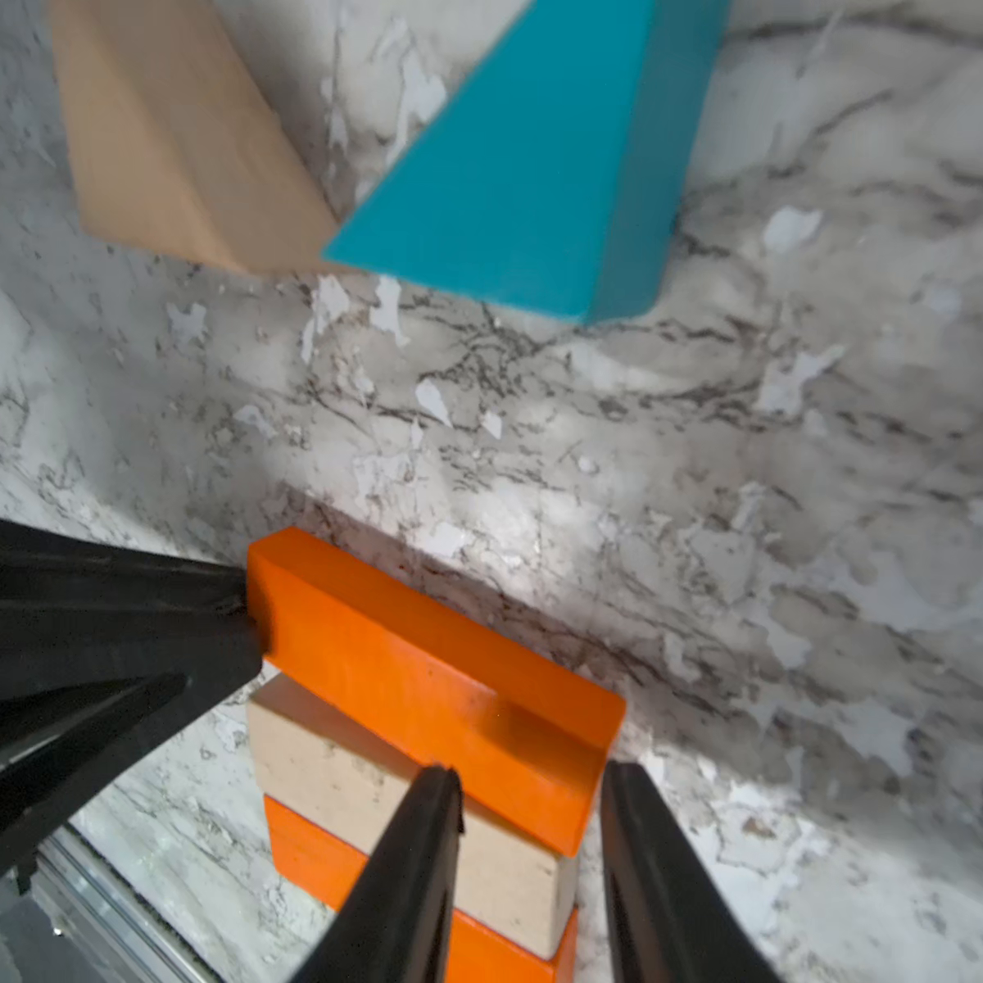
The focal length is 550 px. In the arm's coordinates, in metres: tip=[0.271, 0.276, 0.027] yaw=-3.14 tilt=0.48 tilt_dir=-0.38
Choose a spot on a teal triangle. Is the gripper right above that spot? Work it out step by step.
Teal triangle: at (519, 210)
Going straight down, the gripper lands at: (532, 778)
Offset right in the picture: about 0.004 m
Offset up in the picture: about 0.086 m
Picture right, in the arm's axes = (cos(yaw), sin(yaw)) = (cos(-3.14), sin(-3.14)) = (-1.000, -0.002)
Picture up, in the arm's axes = (-sin(yaw), cos(yaw)) = (0.002, -1.000)
Move = offset right * picture right + offset up * picture up = 0.004 * (-1.000, -0.002) + 0.086 * (0.002, -1.000) = (-0.004, -0.086) m
New position = tip + move = (0.271, 0.276) + (-0.004, -0.086) = (0.267, 0.190) m
Distance to move = sqrt((-0.004)^2 + (-0.086)^2) = 0.086 m
Lined up (within 0.02 m)? 0.086 >= 0.02, so no
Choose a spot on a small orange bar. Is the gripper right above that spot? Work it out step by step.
Small orange bar: at (459, 698)
Going straight down, the gripper lands at: (532, 778)
Offset right in the picture: about -0.016 m
Offset up in the picture: about 0.011 m
Picture right, in the arm's axes = (cos(yaw), sin(yaw)) = (cos(-3.14), sin(-3.14)) = (-1.000, -0.002)
Picture up, in the arm's axes = (-sin(yaw), cos(yaw)) = (0.002, -1.000)
Move = offset right * picture right + offset up * picture up = -0.016 * (-1.000, -0.002) + 0.011 * (0.002, -1.000) = (0.016, -0.011) m
New position = tip + move = (0.271, 0.276) + (0.016, -0.011) = (0.287, 0.265) m
Distance to move = sqrt(0.016^2 + (-0.011)^2) = 0.019 m
Lined up (within 0.02 m)? 0.019 < 0.02, so yes
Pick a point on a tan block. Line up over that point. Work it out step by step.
Tan block: at (328, 769)
Going straight down, the gripper lands at: (532, 778)
Offset right in the picture: about -0.056 m
Offset up in the picture: about -0.023 m
Picture right, in the arm's axes = (cos(yaw), sin(yaw)) = (cos(-3.14), sin(-3.14)) = (-1.000, -0.002)
Picture up, in the arm's axes = (-sin(yaw), cos(yaw)) = (0.002, -1.000)
Move = offset right * picture right + offset up * picture up = -0.056 * (-1.000, -0.002) + (-0.023) * (0.002, -1.000) = (0.056, 0.023) m
New position = tip + move = (0.271, 0.276) + (0.056, 0.023) = (0.327, 0.299) m
Distance to move = sqrt(0.056^2 + 0.023^2) = 0.061 m
Lined up before moving (within 0.02 m)? 0.061 >= 0.02, so no
